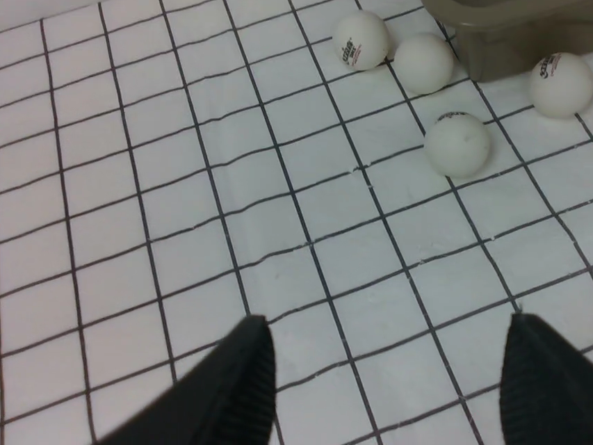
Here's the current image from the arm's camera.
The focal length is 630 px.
Operator: How far should the jaws open to grab the white table tennis ball at (456, 141), in cm? Number only.
Robot: 3.8
